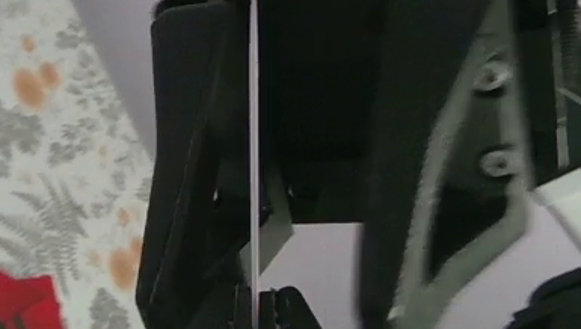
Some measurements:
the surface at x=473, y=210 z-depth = 0.15 m
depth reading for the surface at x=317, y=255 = 0.85 m
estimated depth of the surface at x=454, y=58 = 0.12 m
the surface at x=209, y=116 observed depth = 0.13 m
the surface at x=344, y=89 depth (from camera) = 0.16 m
